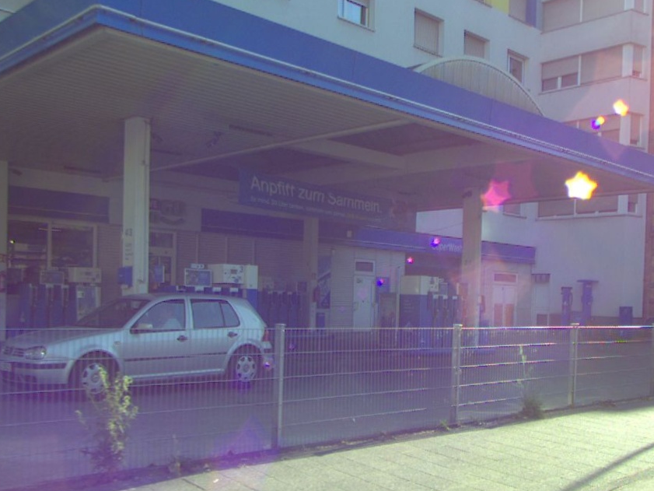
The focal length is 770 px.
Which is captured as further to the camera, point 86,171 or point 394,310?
point 86,171

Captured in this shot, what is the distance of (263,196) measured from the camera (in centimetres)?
1535

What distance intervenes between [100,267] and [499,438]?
14.5 meters

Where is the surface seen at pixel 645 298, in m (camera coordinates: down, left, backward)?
(2.22, -13.73, -33.47)

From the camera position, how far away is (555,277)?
35299mm

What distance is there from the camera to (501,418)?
8.40 metres

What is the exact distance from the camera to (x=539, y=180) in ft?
66.5

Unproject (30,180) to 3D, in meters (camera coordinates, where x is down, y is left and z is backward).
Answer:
(-1.57, 7.44, -19.46)

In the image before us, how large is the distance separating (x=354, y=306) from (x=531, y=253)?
11.6 meters

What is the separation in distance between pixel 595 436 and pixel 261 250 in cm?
1783

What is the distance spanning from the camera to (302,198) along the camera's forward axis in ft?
52.8

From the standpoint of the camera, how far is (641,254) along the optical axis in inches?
1315

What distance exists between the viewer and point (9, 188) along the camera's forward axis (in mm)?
19083

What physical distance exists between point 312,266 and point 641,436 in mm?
17719

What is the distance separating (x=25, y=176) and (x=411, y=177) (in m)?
9.75

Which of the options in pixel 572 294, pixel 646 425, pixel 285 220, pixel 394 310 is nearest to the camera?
pixel 646 425

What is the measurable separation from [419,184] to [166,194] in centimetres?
715

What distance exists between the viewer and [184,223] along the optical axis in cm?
2259

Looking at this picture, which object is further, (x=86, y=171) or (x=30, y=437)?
(x=86, y=171)

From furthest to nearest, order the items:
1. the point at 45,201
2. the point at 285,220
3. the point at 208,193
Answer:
the point at 285,220
the point at 208,193
the point at 45,201

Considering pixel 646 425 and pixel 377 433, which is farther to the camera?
pixel 646 425

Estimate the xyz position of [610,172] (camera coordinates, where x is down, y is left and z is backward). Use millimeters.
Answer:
(-1664, -6809, -18839)

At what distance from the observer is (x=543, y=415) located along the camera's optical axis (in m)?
8.85
